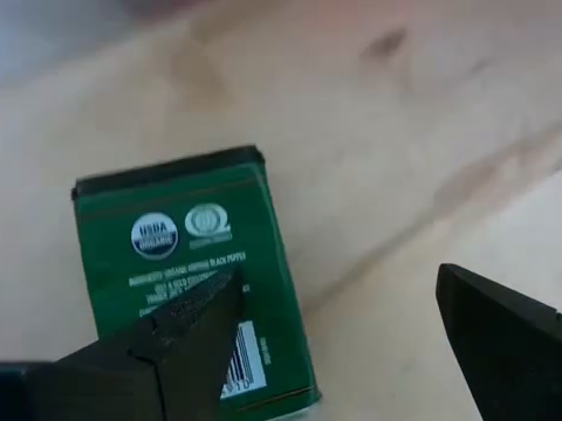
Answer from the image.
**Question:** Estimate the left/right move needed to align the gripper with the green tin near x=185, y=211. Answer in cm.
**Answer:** left: 4.3 centimeters

